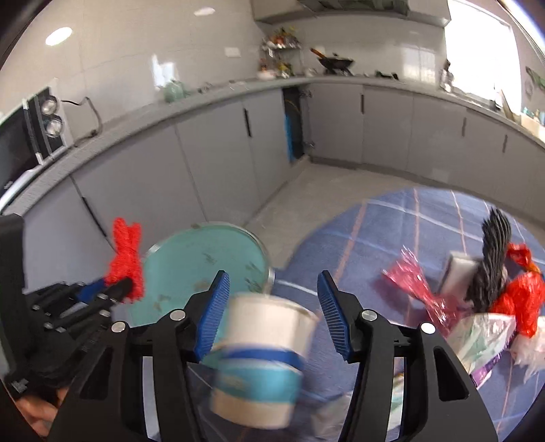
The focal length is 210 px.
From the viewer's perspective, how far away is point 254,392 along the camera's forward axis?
91 millimetres

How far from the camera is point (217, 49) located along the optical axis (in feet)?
3.825

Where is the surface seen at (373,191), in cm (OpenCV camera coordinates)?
(73.6, -23.6, 139.8)

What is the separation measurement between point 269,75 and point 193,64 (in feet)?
1.882

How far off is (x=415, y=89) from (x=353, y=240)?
4.872 ft

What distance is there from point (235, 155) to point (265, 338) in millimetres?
937

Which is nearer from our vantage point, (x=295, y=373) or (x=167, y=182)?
(x=295, y=373)

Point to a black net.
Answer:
(494,258)

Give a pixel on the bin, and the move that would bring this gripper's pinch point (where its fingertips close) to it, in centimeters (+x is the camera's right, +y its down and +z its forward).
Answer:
[204, 251], offset (-12.6, 1.5, 24.1)

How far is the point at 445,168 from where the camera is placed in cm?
119.0

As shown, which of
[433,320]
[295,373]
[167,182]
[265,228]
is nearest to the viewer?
[295,373]

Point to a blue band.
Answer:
[262,357]

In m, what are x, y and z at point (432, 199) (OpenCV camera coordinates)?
(0.284, -0.044, 0.294)

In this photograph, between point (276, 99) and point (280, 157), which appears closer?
point (276, 99)

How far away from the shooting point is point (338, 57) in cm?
127.4

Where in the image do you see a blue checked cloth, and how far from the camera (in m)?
[375, 244], 0.244 m

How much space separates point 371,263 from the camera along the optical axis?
224mm

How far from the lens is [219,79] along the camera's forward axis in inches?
51.79

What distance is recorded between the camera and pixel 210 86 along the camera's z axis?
126.8cm

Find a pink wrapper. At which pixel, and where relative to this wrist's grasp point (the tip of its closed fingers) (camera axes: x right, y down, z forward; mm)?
(416, 286), offset (138, 24, 34)

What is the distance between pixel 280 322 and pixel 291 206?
125.9cm

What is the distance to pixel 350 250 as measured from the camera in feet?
0.793
